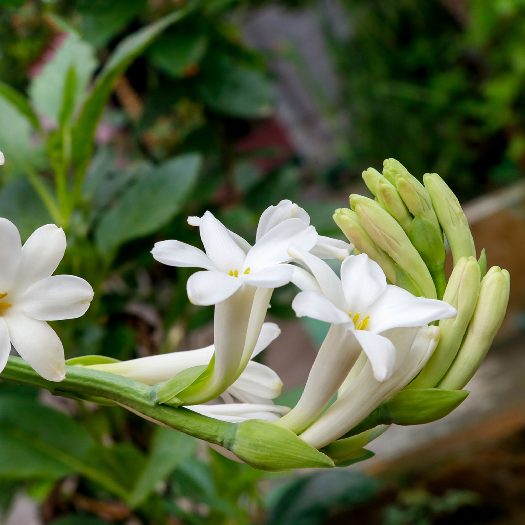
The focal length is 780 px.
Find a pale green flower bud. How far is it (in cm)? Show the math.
Location: (453, 325)
Edge pixels: (429, 387), (474, 257)
Span in the image = √((474 − 429)² + (387 − 257)²) = 138 px
Actual span ≈ 3.3 cm
Distance from the camera = focal length × actual span / span in the image = 780 × 3.3 / 138 = 18.7 cm
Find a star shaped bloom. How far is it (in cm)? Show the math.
Location: (366, 305)
Edge pixels: (290, 252), (452, 316)
Span in the image = √((452 − 290)² + (316 − 252)²) = 174 px
Actual span ≈ 3.8 cm
Distance from the camera = focal length × actual span / span in the image = 780 × 3.8 / 174 = 17.0 cm
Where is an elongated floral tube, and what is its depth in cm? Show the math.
Location: (373, 389)
Edge pixels: (311, 444), (436, 327)
Span in the image = √((436 − 311)² + (444 − 327)²) = 171 px
Actual span ≈ 3.9 cm
Distance from the camera = focal length × actual span / span in the image = 780 × 3.9 / 171 = 17.8 cm
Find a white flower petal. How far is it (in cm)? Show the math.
Location: (405, 310)
Edge pixels: (369, 312), (454, 309)
Span in the image = √((454 − 369)² + (312 − 309)²) = 85 px
Actual span ≈ 1.8 cm
Distance from the camera = focal length × actual span / span in the image = 780 × 1.8 / 85 = 16.5 cm
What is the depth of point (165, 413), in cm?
17.4
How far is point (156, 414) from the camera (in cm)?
17.3
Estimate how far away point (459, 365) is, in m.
0.18
